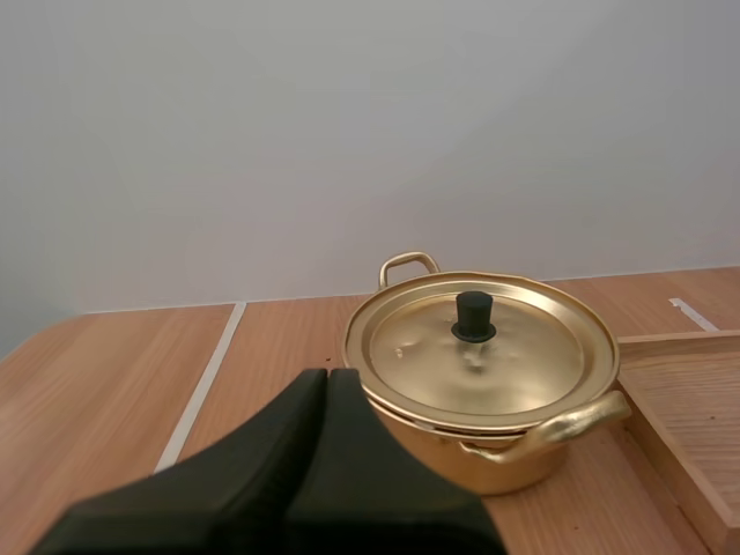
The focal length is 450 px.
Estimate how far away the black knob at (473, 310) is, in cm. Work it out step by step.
Physical size ≈ 3.2 cm
Opposite edges: (473, 290), (473, 342)
Apparent size = 342 − 290 = 52 px
Distance from the camera = focal length × physical size ÷ apparent size = 450 × 3.2 ÷ 52 = 27.7 cm
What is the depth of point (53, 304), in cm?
50.2
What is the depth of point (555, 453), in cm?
25.3
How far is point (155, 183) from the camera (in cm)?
44.2
